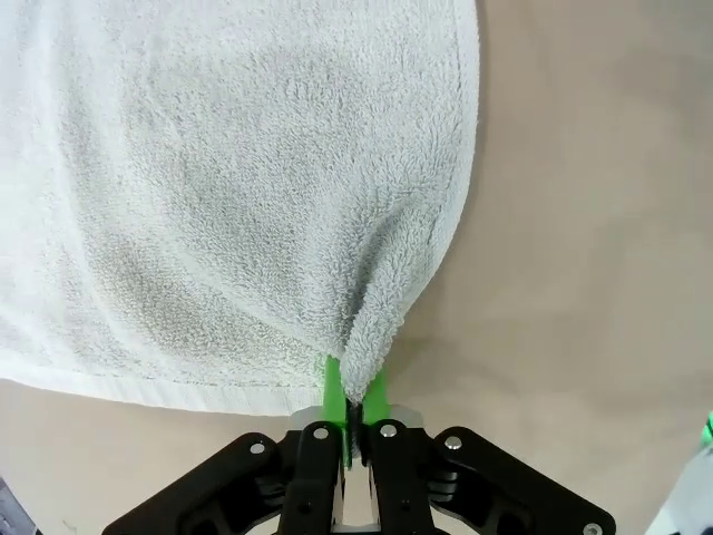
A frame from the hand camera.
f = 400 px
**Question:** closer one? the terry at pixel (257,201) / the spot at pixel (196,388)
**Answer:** The terry at pixel (257,201).

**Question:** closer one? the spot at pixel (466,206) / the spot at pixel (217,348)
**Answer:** The spot at pixel (466,206).

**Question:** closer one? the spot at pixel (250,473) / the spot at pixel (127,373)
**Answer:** The spot at pixel (250,473).

